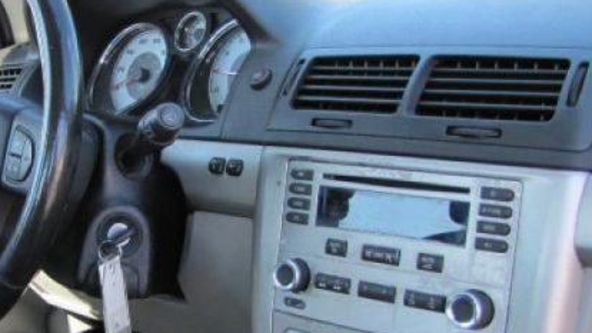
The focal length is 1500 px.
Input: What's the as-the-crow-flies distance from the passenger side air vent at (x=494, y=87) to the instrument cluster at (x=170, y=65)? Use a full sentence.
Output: The direct distance between the passenger side air vent at (x=494, y=87) and the instrument cluster at (x=170, y=65) works out to 45 cm.
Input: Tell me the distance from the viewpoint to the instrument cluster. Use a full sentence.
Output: In camera coordinates, the instrument cluster has a depth of 164 cm.
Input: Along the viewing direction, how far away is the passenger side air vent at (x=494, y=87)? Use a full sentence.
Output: The estimated depth of the passenger side air vent at (x=494, y=87) from the camera is 128 cm.
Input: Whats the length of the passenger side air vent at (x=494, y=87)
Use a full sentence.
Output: The longest side of the passenger side air vent at (x=494, y=87) is approximately 12 cm.
